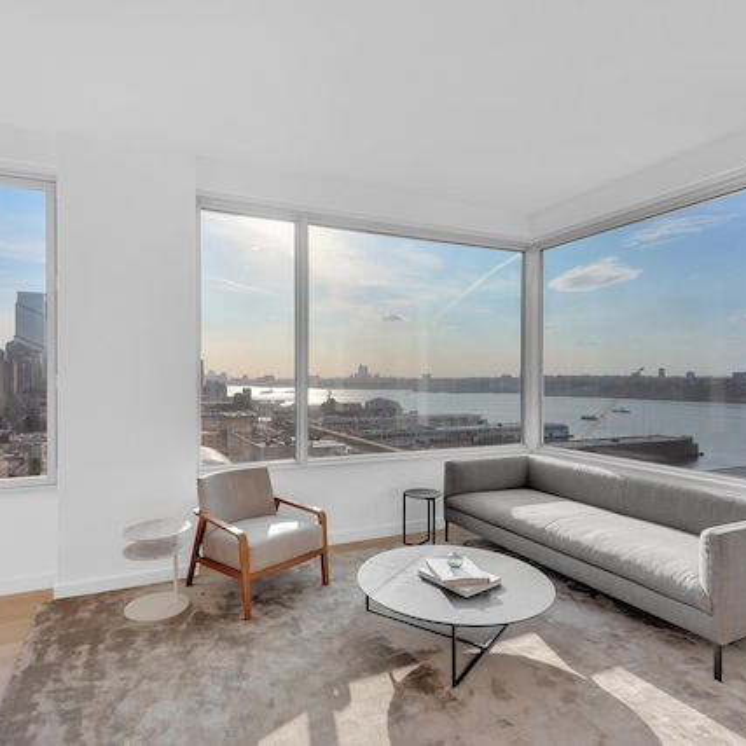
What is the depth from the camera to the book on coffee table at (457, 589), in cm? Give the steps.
Edge pixels: (418, 575), (500, 585)
Real size parallel to the image plane ≈ 40.2 cm
Size in pixels = √((500 - 418)² + (585 - 575)²) = 83 px
Focal length ≈ 510 px
Distance from the camera = focal length · real size / size in pixels = 510 · 40.2 / 83 = 247.0 cm
